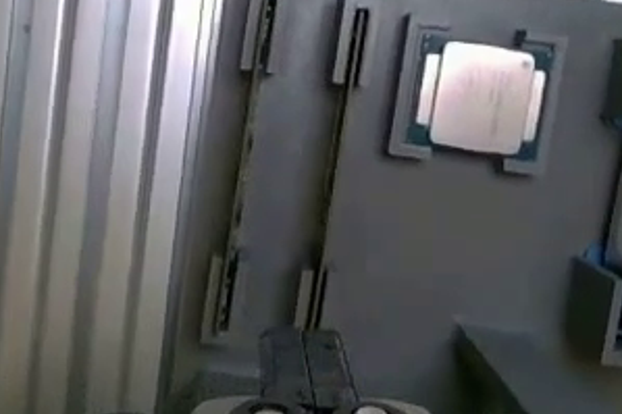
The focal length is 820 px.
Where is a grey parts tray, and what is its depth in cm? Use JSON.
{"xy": [448, 246], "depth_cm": 34.5}
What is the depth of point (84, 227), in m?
0.351
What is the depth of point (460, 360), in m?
0.349
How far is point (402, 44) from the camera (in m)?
0.337
